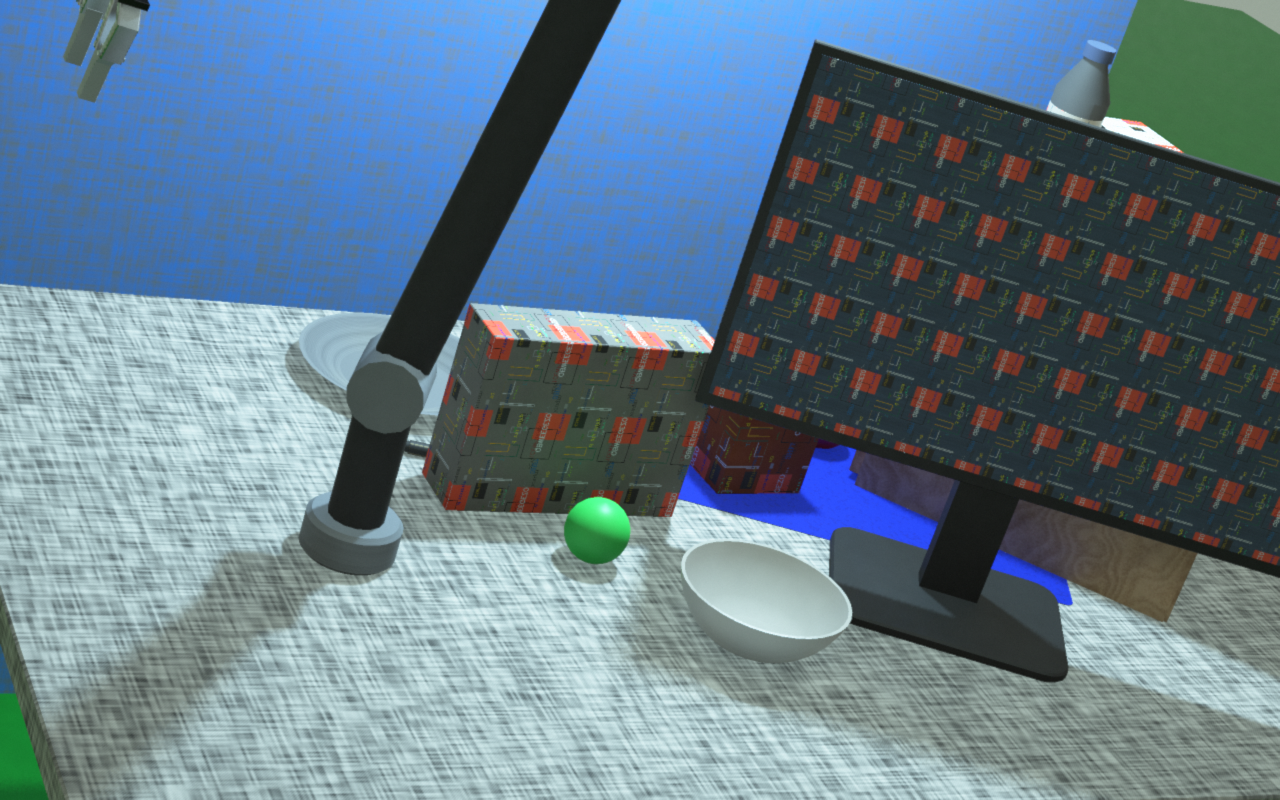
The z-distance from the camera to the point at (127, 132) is 2.42 m.
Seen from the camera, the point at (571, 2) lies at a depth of 1.69 m.
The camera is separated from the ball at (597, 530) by 1.98 m.
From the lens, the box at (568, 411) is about 2.02 m away.
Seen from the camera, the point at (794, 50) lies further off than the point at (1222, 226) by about 0.74 m.
